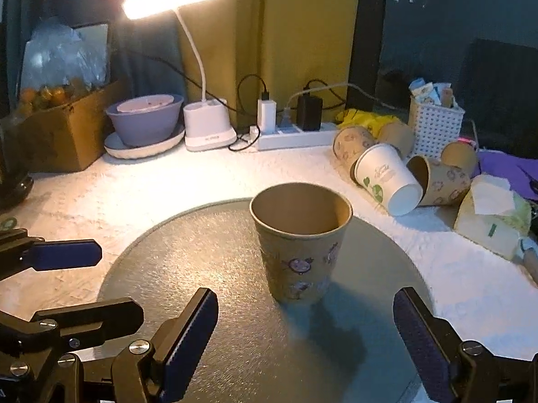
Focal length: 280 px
Panning a tight window horizontally from the desk lamp toward the brown paper cup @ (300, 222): is that a pan to the right or left? Answer: Right
Which one, the brown paper cup or the desk lamp, is not the rightmost of the two? Answer: The desk lamp
In an upside-down mirrored copy of this picture, flipped only top to bottom, which half holds the part of the cardboard box @ (75, 139): left or right? Answer: Left
